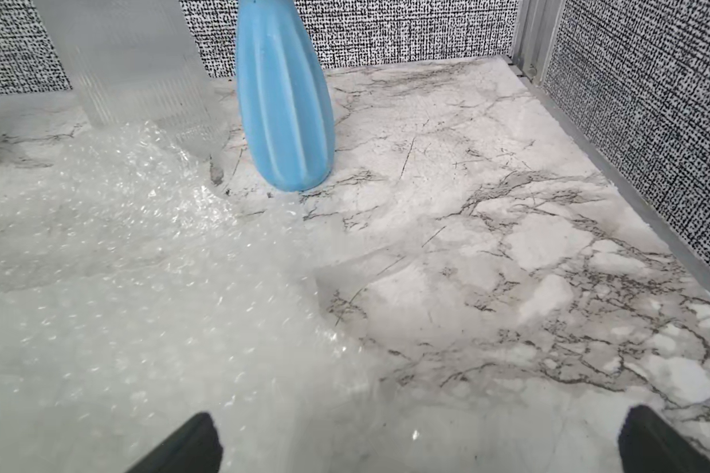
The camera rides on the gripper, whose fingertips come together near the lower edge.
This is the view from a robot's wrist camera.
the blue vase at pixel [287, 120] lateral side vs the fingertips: left
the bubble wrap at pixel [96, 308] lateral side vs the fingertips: left
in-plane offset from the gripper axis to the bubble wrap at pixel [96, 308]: left: 7 inches / down: 2 inches
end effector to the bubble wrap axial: 4 inches
